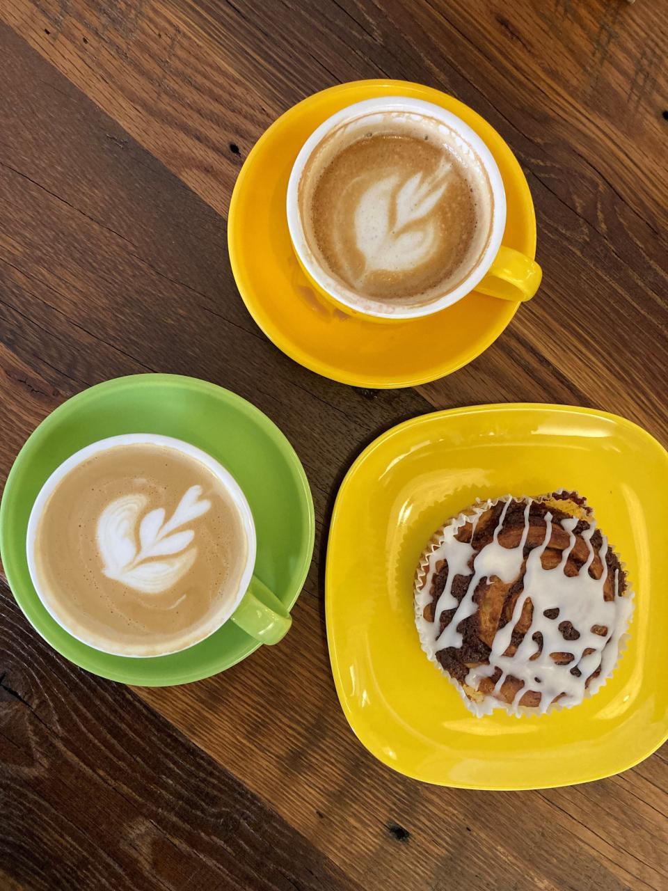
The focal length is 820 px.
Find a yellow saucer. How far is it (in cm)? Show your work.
Pixel: (316, 312)
Edge pixels: (252, 150), (460, 366)
Span in pixels = √((460 - 252)² + (366 - 150)²) = 300 px
True span ≈ 14.1 cm
Depth = focal length · true span / span in pixels = 820 · 14.1 / 300 = 38.5 cm
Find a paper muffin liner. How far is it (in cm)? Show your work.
Pixel: (424, 598)
Edge pixels: (447, 521), (563, 707)
Span in pixels = √((563 - 447)² + (707 - 521)²) = 219 px
True span ≈ 11.3 cm
Depth = focal length · true span / span in pixels = 820 · 11.3 / 219 = 42.3 cm
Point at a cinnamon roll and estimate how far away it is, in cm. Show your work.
Pixel: (523, 603)
Edge pixels: (518, 498), (527, 710)
Span in pixels = √((527 - 518)² + (710 - 498)²) = 212 px
True span ≈ 10.6 cm
Depth = focal length · true span / span in pixels = 820 · 10.6 / 212 = 41.0 cm
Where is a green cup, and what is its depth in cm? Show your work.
Pixel: (234, 608)
Edge pixels: (47, 481), (289, 626)
Span in pixels = √((289 - 47)² + (626 - 481)²) = 282 px
True span ≈ 12.0 cm
Depth = focal length · true span / span in pixels = 820 · 12.0 / 282 = 34.9 cm
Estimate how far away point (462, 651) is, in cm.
41.5
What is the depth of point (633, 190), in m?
0.44
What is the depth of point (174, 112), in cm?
42.4
